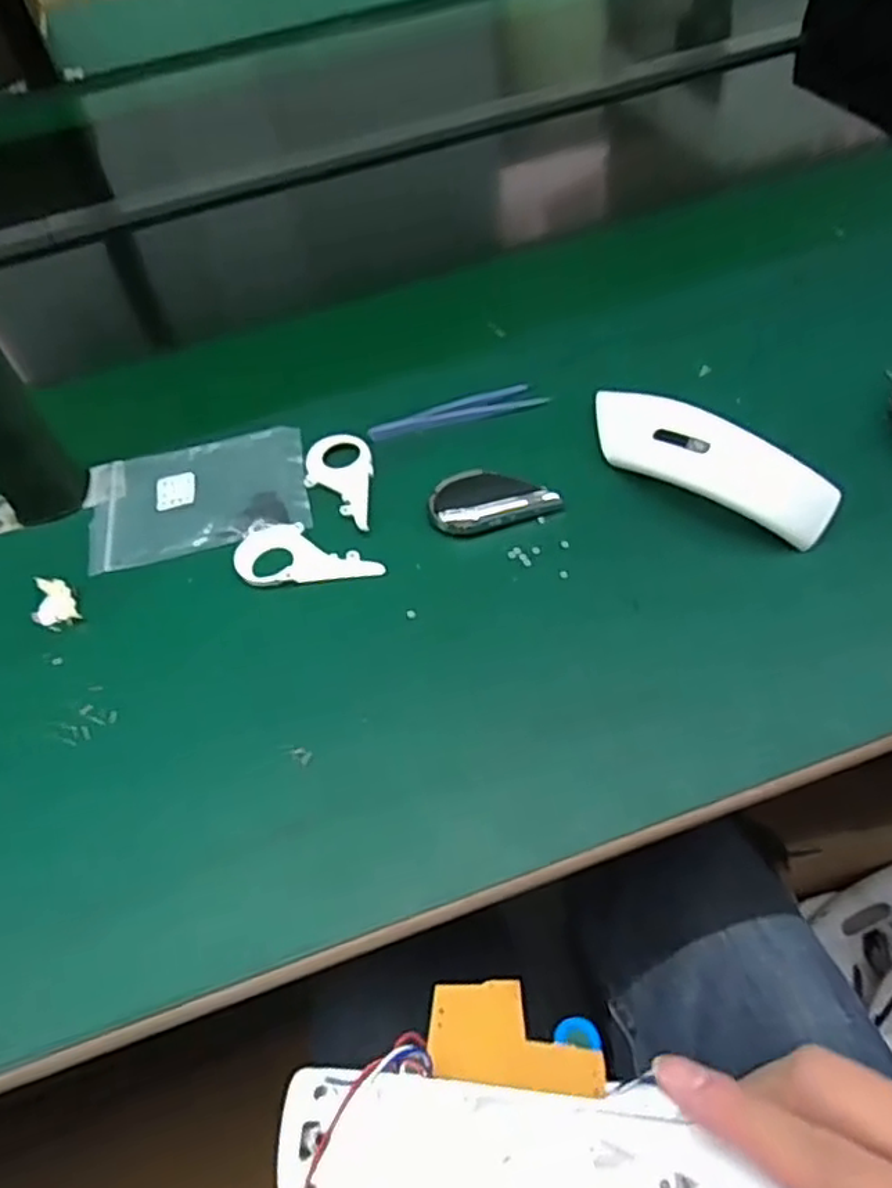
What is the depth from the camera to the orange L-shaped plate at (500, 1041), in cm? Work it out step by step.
Opposite edges: (427, 1037), (604, 1060)
Real size across the view ≈ 6.2 cm
Size in pixels = √((604 − 427)² + (1060 − 1037)²) = 178 px
Focal length ≈ 780 px
Depth = focal length × real size / size in pixels = 780 × 6.2 / 178 = 27.2 cm
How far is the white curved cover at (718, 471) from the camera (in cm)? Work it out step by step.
Opposite edges: (595, 409), (834, 517)
Real size across the view ≈ 16.4 cm
Size in pixels = √((834 − 595)² + (517 − 409)²) = 262 px
Depth = focal length × real size / size in pixels = 780 × 16.4 / 262 = 48.8 cm
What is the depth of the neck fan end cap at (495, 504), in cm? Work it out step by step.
Opposite edges: (433, 526), (557, 493)
Real size across the view ≈ 8.4 cm
Size in pixels = √((557 − 433)² + (526 − 493)²) = 128 px
Depth = focal length × real size / size in pixels = 780 × 8.4 / 128 = 51.2 cm
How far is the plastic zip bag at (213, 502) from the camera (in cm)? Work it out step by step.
Opposite edges: (90, 522), (304, 477)
Real size across the view ≈ 15.2 cm
Size in pixels = √((304 − 90)² + (522 − 477)²) = 219 px
Depth = focal length × real size / size in pixels = 780 × 15.2 / 219 = 54.1 cm
